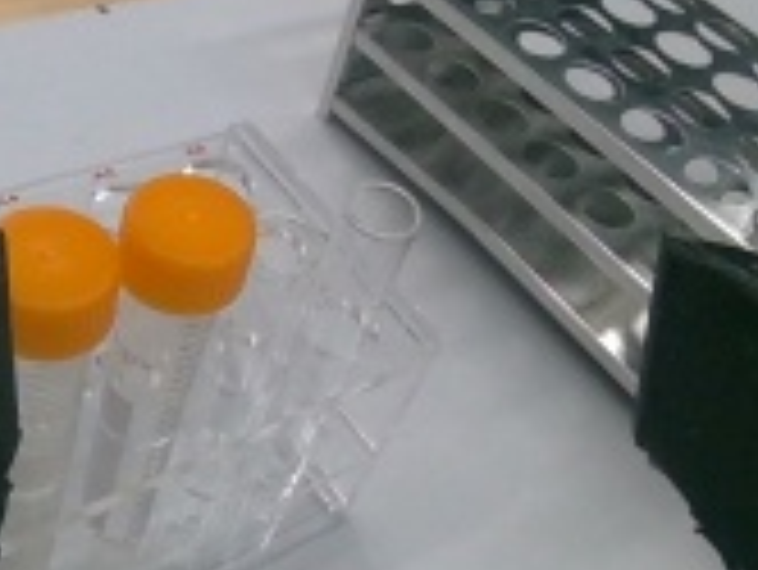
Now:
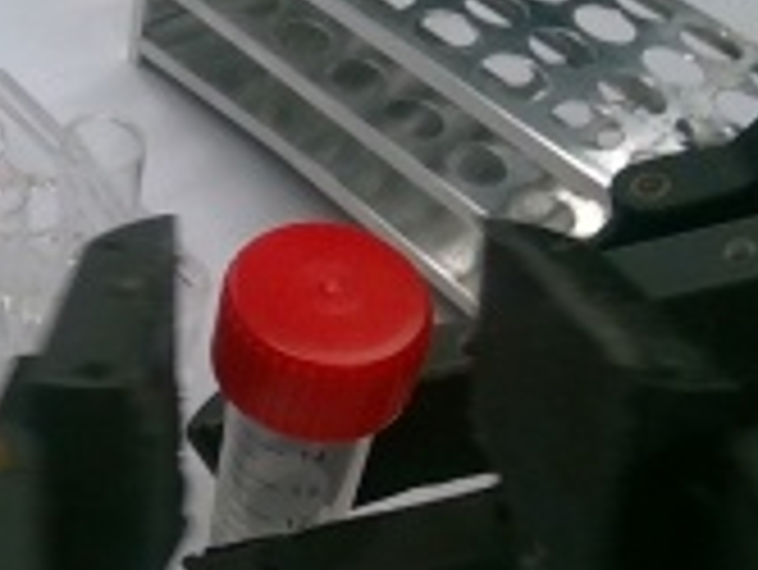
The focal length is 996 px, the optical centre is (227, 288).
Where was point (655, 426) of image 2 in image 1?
on the gripper
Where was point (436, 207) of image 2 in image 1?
[609, 286]
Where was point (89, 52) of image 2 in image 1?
[281, 104]
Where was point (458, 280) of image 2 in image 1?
[624, 360]
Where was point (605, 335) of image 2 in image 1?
on the gripper
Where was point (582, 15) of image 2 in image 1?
out of view
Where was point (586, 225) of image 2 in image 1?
out of view
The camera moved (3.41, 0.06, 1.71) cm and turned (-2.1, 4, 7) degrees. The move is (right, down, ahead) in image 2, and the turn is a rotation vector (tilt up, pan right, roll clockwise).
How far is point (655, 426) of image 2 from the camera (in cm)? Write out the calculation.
In image 1: it moves with the camera, so can't triangulate
Depth by eye ≈ 7.3 cm
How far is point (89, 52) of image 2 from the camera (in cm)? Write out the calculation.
In image 1: (281, 104)
Lens distortion: small
Corrected for the turn = (281, 104) rotated by (2.1, -4, -7) degrees = (187, 65)
Disparity in x = 187 − 89 = 98 px
Pixels from centre = 187 − 227 = -40 px
Depth = (focal length × move right − pixels from centre × move ahead) / disparity = (996 × 3.41 − (-40) × 1.71) / 98 = (3396.36 − (-68.4)) / 98 = 3464.76 / 98 = 35.4 cm
